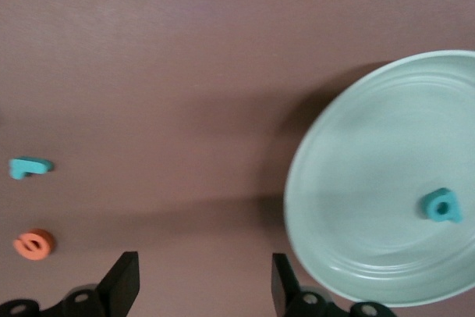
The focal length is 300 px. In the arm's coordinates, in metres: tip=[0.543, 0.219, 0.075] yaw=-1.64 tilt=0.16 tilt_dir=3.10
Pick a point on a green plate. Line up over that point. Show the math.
Green plate: at (366, 201)
Where the gripper would land: (212, 201)
Offset right in the picture: about 0.123 m
Offset up in the picture: about 0.002 m
Picture right, in the arm's axes = (cos(yaw), sin(yaw)) = (cos(-1.64), sin(-1.64)) = (-0.069, -0.998)
Picture up, in the arm's axes = (-sin(yaw), cos(yaw)) = (0.998, -0.069)
Move = offset right * picture right + offset up * picture up = 0.123 * (-0.069, -0.998) + 0.002 * (0.998, -0.069) = (-0.006, -0.123) m
Goal = tip + move = (0.543, 0.219) + (-0.006, -0.123) = (0.537, 0.096) m
Length of the move = sqrt((-0.006)^2 + (-0.123)^2) = 0.123 m
Lined up before the move (within 0.02 m)? 0.123 >= 0.02, so no
